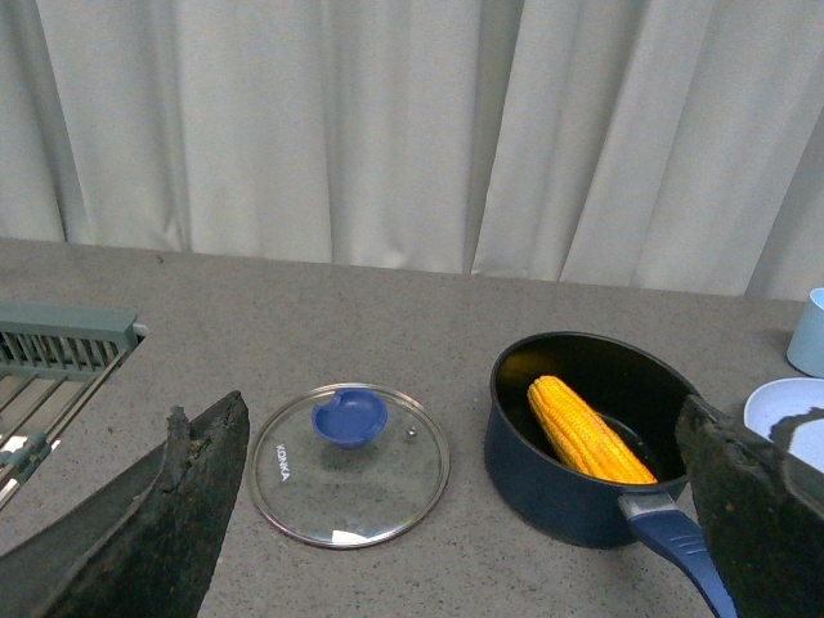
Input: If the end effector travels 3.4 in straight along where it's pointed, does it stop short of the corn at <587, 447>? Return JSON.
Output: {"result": true}
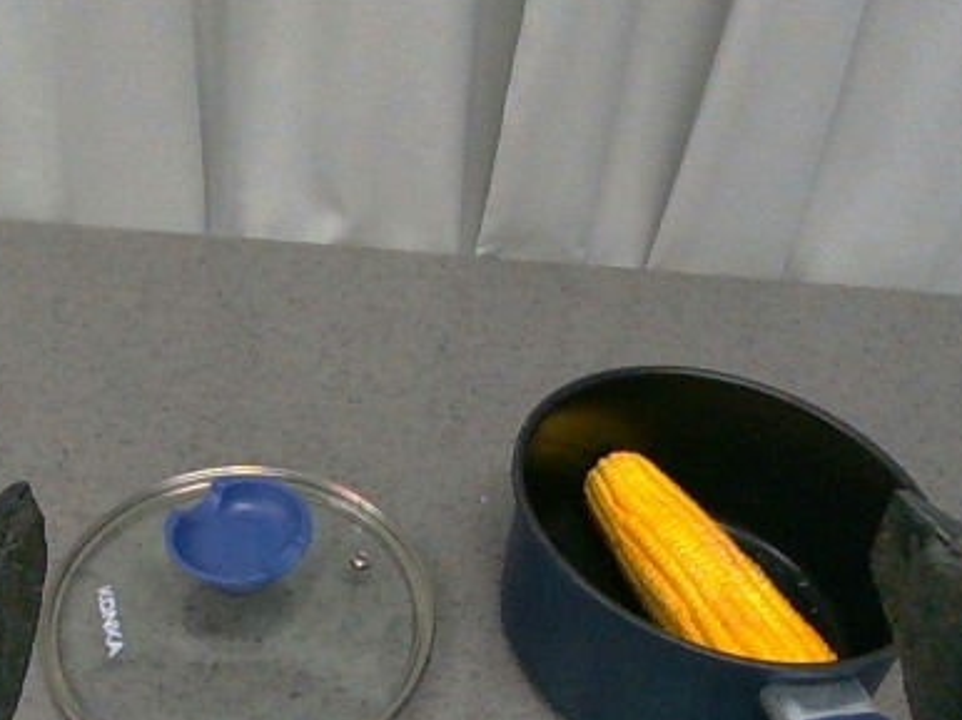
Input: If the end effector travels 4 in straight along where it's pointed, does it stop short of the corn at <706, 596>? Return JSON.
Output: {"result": true}
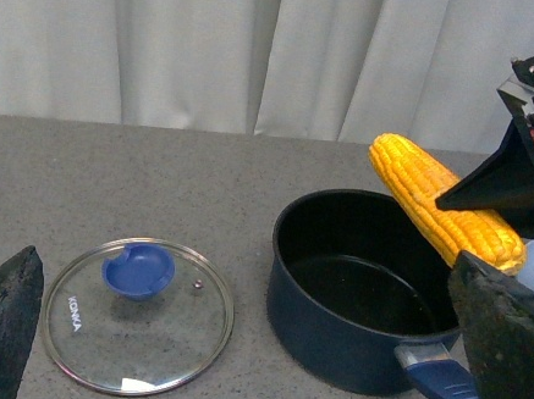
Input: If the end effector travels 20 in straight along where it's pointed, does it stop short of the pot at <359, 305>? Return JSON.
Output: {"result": false}
